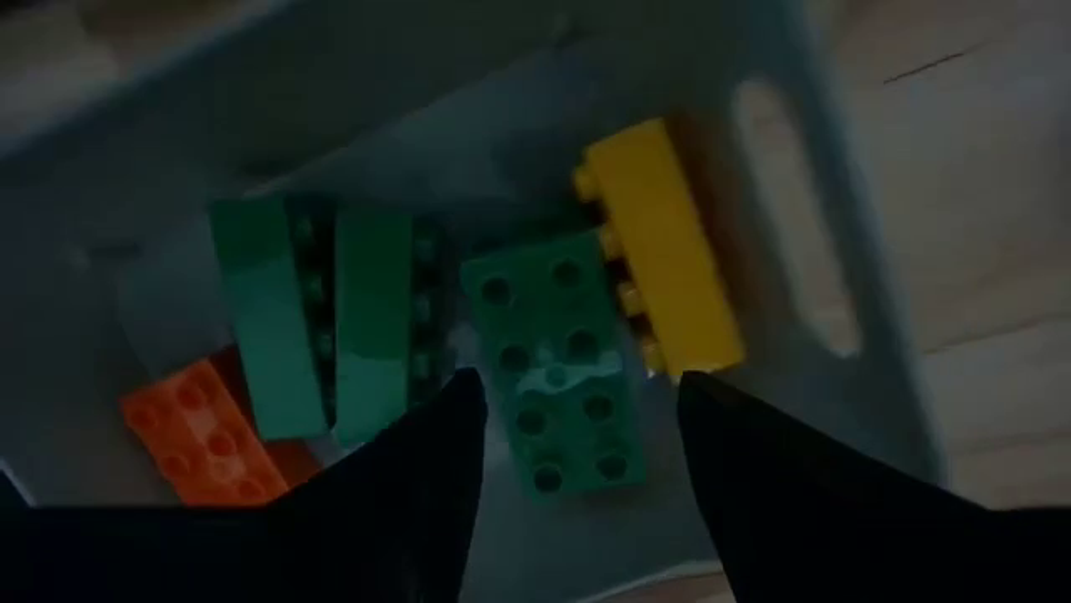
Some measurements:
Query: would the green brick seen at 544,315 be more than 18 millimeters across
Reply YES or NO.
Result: YES
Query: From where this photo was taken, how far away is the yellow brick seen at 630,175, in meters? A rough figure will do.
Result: approximately 0.13 meters
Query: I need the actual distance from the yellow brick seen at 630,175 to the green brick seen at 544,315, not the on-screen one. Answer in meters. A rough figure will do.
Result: approximately 0.04 meters
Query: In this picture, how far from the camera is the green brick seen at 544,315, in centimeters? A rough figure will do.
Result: approximately 12 centimeters
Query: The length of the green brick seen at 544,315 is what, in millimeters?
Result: approximately 62 millimeters
